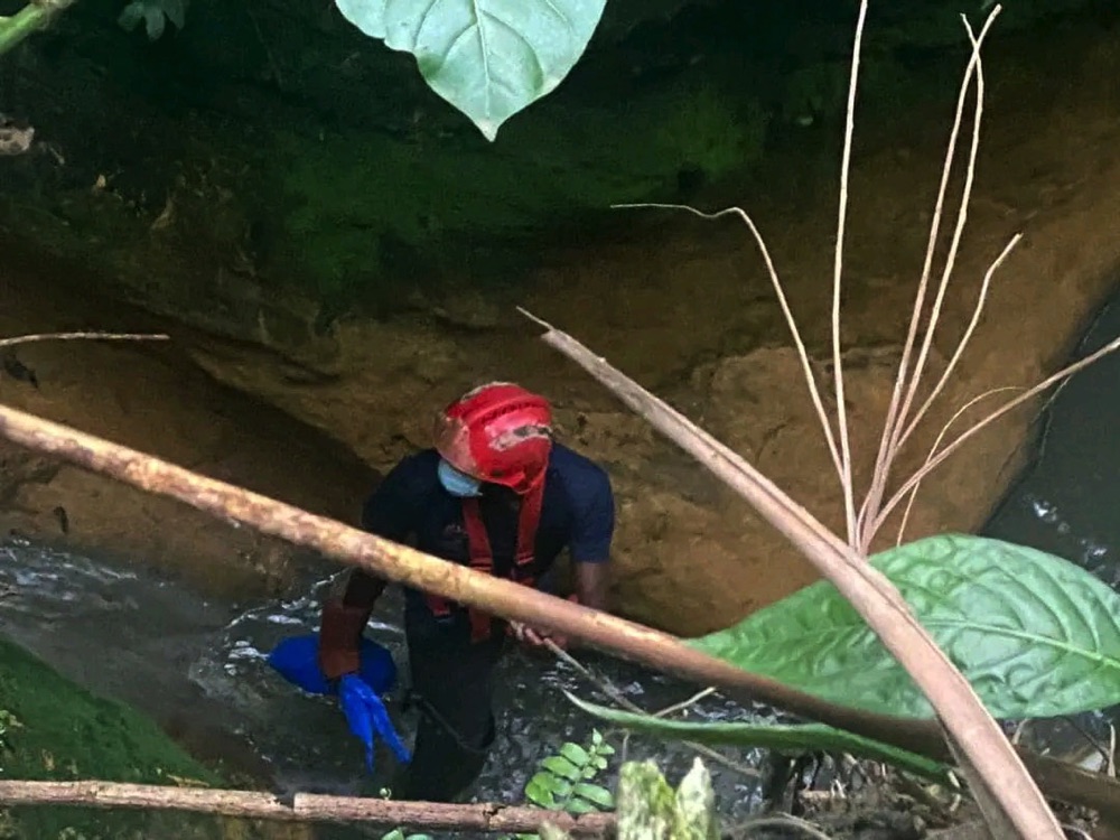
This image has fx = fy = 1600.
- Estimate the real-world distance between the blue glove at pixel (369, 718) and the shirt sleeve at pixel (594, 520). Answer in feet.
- Looks like 2.5 ft.
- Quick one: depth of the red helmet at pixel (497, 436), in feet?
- It's about 10.7 ft away.
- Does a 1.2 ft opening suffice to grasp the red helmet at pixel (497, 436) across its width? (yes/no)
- yes
